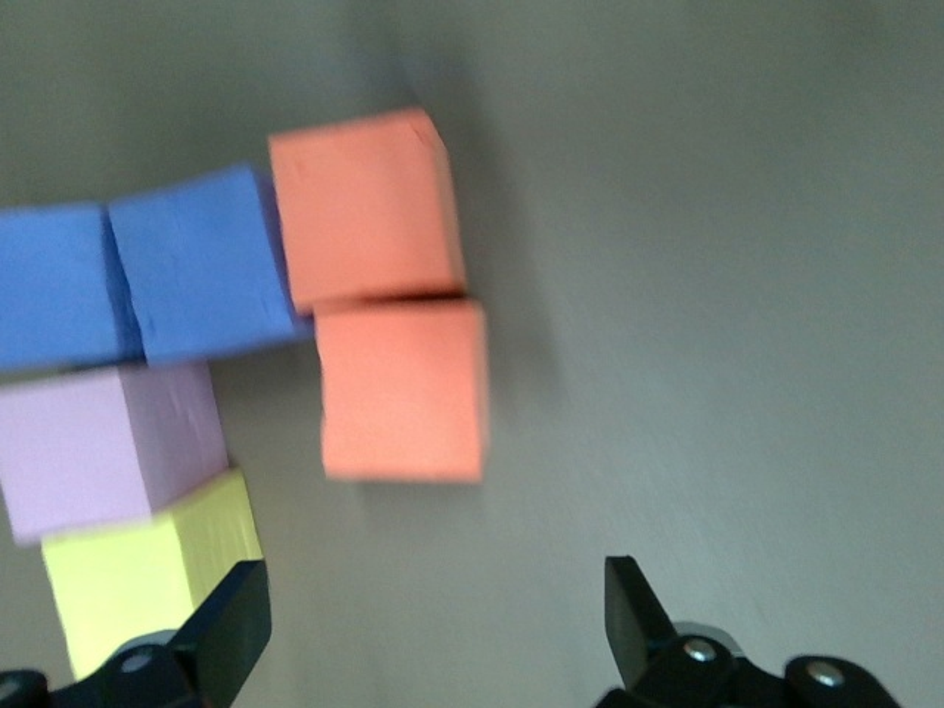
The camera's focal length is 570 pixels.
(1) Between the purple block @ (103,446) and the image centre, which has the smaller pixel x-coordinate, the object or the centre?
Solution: the object
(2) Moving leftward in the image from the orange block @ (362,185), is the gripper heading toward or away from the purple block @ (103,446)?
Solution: toward
